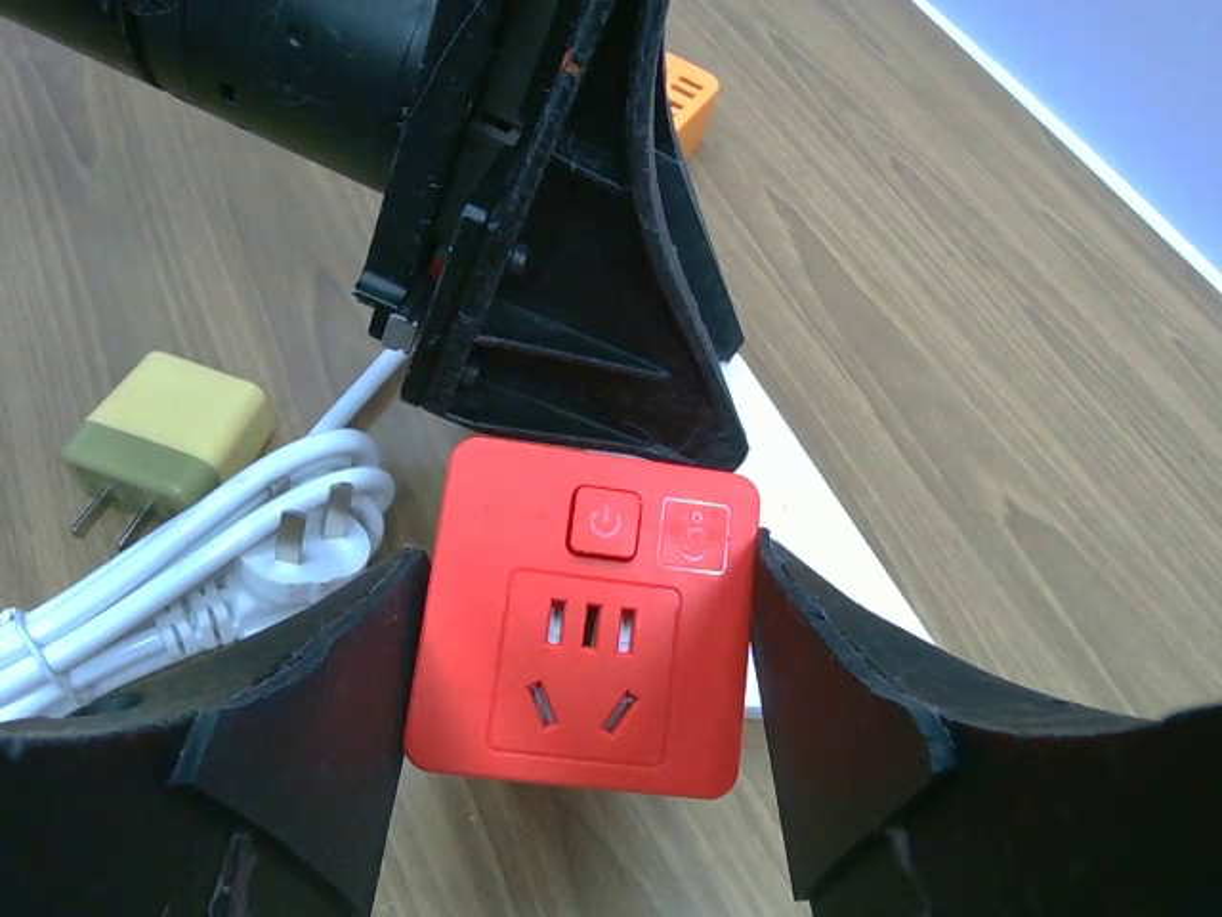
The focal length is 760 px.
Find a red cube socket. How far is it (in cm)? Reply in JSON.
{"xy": [583, 658], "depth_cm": 13.2}
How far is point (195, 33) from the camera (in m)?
0.145
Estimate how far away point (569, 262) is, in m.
0.157
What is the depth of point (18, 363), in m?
0.253
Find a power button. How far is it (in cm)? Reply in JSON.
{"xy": [604, 524], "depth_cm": 13.7}
